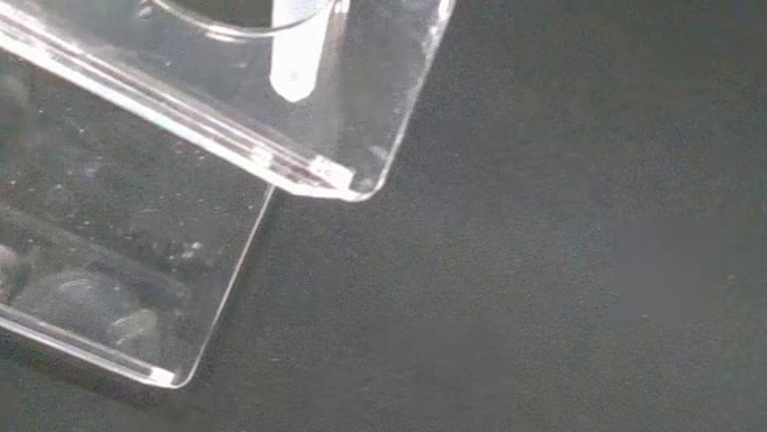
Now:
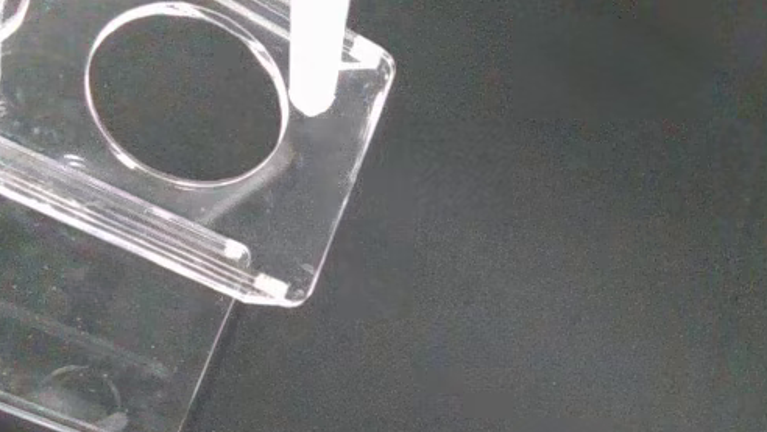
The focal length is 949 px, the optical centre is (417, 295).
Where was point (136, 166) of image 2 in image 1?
[157, 6]
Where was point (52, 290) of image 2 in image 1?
[56, 189]
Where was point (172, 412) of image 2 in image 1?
[192, 333]
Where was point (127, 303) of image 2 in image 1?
[142, 206]
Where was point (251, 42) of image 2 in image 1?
out of view
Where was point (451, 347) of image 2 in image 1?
[507, 267]
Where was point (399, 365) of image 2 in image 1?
[450, 287]
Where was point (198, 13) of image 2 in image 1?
out of view
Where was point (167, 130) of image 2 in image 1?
out of view
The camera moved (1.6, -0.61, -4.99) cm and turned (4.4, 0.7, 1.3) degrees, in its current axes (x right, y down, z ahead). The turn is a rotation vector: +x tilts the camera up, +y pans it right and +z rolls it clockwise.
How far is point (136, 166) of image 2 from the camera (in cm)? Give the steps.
Same point in image 1: (157, 6)
Lens distortion: small
Corrected for the turn = (157, 6) rotated by (-4.4, -0.7, -1.3) degrees = (144, 89)
Shift in y = 89 − 166 = -77 px
Pixels from centre = 89 − 295 = -206 px
Depth = (focal length × move down − pixels from centre × move ahead) ÷ shift = (949 × (-0.61) − (-206) × (-4.99)) ÷ (-77) = (-578.89 − 1027.94) ÷ (-77) = -1606.83 ÷ (-77) = 20.9 cm
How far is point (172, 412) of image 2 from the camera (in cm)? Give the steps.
Same point in image 1: (192, 333)
Lens distortion: small
Corrected for the turn = (192, 333) rotated by (-4.4, -0.7, -1.3) degrees = (180, 412)
Shift in x = 180 − 172 = 8 px, too small to triangulate
Estimated depth ≈ 37.2 cm
